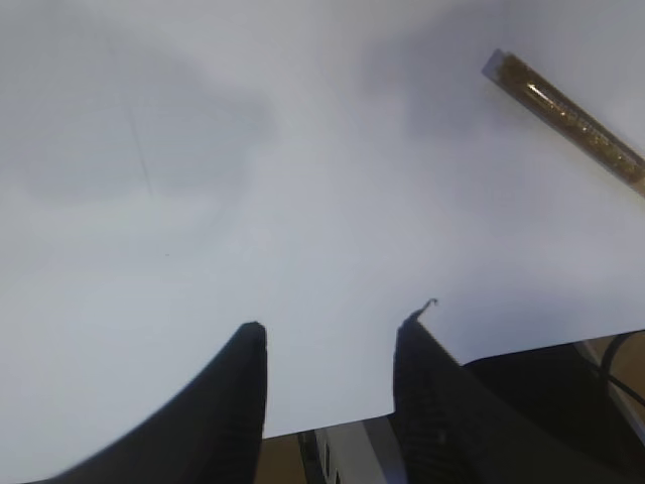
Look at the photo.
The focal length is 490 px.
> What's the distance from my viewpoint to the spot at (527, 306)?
28.4 centimetres
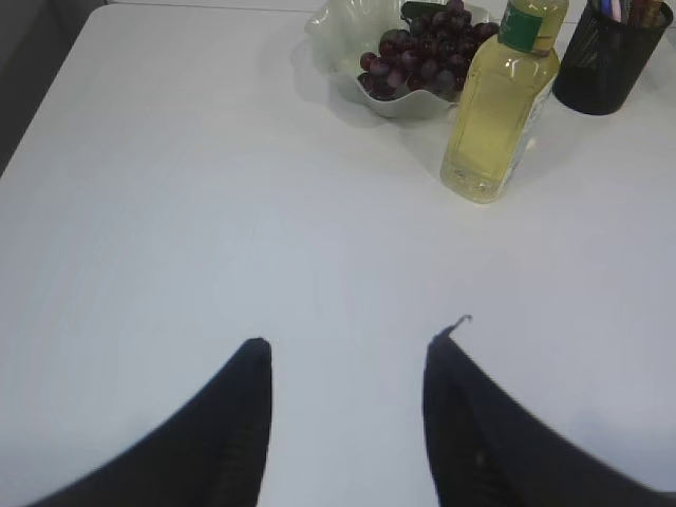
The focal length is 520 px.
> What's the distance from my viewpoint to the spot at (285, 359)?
37.8 centimetres
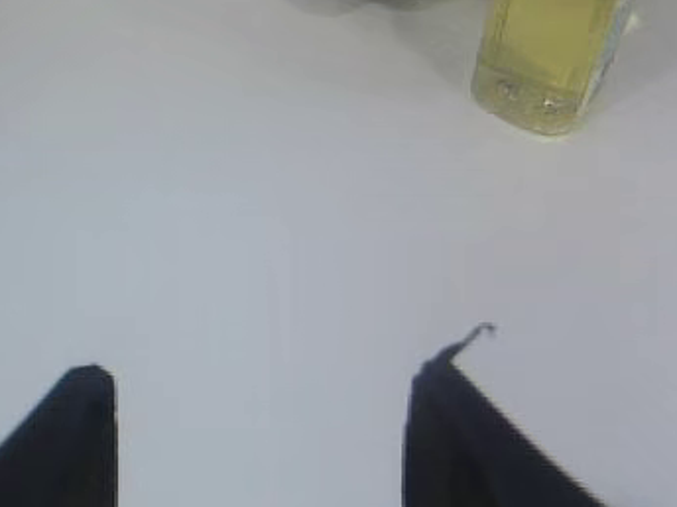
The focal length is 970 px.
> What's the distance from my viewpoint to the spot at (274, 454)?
40.2 centimetres
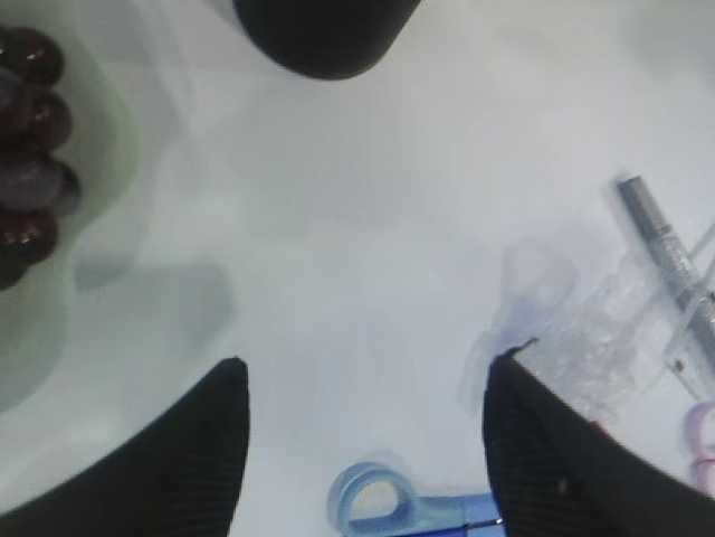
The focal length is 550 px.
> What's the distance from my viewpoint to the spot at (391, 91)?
26.5 centimetres
